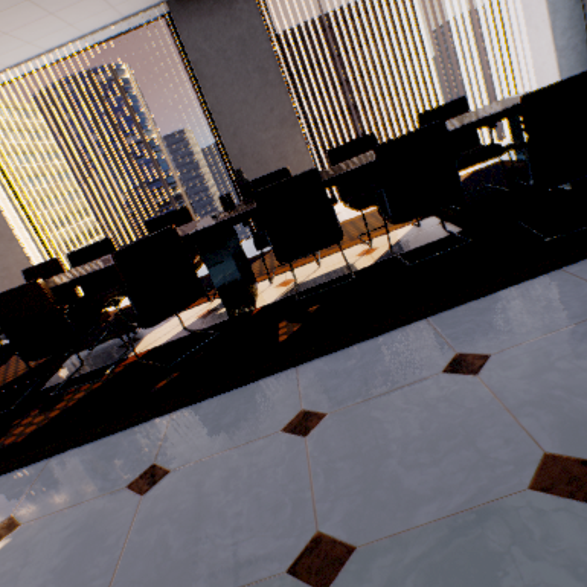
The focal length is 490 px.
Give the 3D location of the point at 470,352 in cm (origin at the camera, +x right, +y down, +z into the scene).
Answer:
(79, 27, 216)

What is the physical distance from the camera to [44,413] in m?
3.45

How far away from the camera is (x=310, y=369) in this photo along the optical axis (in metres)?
2.58

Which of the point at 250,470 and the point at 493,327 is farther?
the point at 493,327

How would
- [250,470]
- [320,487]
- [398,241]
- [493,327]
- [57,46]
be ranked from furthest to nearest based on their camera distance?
1. [57,46]
2. [398,241]
3. [493,327]
4. [250,470]
5. [320,487]

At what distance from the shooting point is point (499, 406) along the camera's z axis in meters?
1.76

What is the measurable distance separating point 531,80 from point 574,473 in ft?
21.0

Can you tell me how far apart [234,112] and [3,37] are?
2.48m

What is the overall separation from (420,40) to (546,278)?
2535 inches

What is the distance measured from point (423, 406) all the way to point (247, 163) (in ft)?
16.6

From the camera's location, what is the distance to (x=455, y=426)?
175 cm

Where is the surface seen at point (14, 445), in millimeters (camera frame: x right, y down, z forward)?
(-1780, 981, 3106)

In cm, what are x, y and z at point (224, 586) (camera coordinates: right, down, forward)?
(-21, 90, 146)

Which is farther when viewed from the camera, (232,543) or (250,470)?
(250,470)

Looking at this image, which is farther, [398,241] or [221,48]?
[221,48]

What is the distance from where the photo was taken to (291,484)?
1785mm

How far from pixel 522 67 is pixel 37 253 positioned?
701 centimetres

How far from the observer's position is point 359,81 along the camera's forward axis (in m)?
59.1

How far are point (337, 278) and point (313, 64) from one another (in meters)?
60.7

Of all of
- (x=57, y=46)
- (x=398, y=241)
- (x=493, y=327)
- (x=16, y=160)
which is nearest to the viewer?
(x=493, y=327)

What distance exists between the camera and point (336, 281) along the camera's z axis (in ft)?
12.4

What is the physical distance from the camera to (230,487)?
1.90 m

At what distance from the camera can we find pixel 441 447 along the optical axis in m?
1.67
